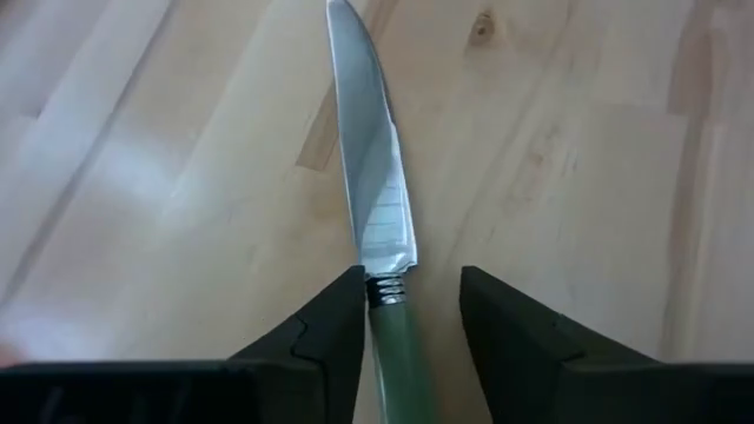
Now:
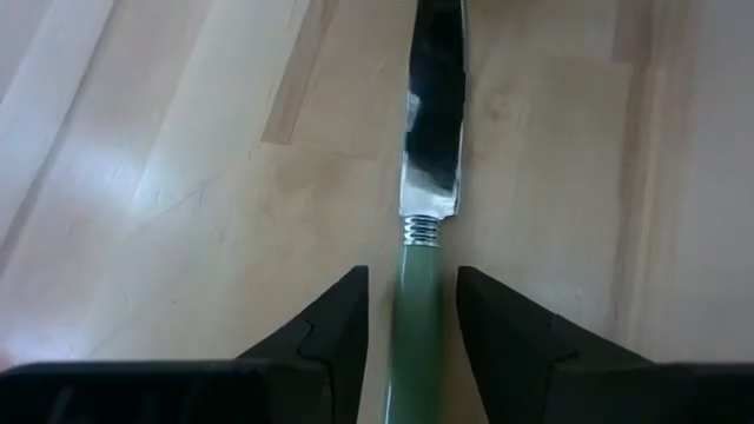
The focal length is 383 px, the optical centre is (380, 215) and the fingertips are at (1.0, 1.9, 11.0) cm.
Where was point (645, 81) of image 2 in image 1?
[701, 135]
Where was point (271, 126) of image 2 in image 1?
[308, 151]
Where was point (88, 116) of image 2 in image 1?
[128, 123]
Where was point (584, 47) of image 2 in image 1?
[638, 97]
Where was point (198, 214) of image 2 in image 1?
[229, 231]
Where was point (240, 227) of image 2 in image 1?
[269, 249]
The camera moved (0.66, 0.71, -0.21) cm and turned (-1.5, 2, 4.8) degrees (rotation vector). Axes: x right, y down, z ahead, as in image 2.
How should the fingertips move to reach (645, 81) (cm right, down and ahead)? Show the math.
Match in image 1: (701, 135)
Lens distortion: small
With the camera's turn undone = (701, 135) rotated by (1.5, -2, -4.8) degrees = (673, 101)
Parallax in x = 673 − 645 = 28 px
Pixels from centre = 673 − 380 = 293 px
Depth = (focal length × move right − pixels from centre × move ahead) ÷ parallax = (383 × 0.66 − 293 × (-0.21)) ÷ 28 = (252.78 − (-61.53)) ÷ 28 = 314.31 ÷ 28 = 11.2 cm
Right of the camera = (x − centre x) × depth ÷ focal length = (645 − 380) × 11.2 ÷ 383 = 7.7 cm
Down from the camera = (y − centre y) × depth ÷ focal length = (81 − 215) × 11.2 ÷ 383 = -3.9 cm
Offset = (right, down, depth) − fingertips = (7.7, -3.9, 11.2) − (1.0, 1.9, 11.0) = (6.7, -5.8, 0.2) cm
Would closing now pinch that exact spot? no
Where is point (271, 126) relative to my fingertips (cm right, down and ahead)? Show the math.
Match in image 1: (308, 151)
Lens distortion: small
With the camera's turn undone = (308, 151) rotated by (1.5, -2, -4.8) degrees = (288, 147)
Parallax in y = 147 − 126 = 21 px
Pixels from centre = 147 − 215 = -68 px
Depth = (focal length × move down − pixels from centre × move ahead) ÷ parallax = (383 × 0.71 − (-68) × (-0.21)) ÷ 21 = (271.93 − 14.28) ÷ 21 = 257.65 ÷ 21 = 12.3 cm
Right of the camera = (x − centre x) × depth ÷ focal length = (271 − 380) × 12.3 ÷ 383 = -3.5 cm
Down from the camera = (y − centre y) × depth ÷ focal length = (126 − 215) × 12.3 ÷ 383 = -2.9 cm
Offset = (right, down, depth) − fingertips = (-3.5, -2.9, 12.3) − (1.0, 1.9, 11.0) = (-4.5, -4.8, 1.3) cm
Would closing now pinch that exact spot? no
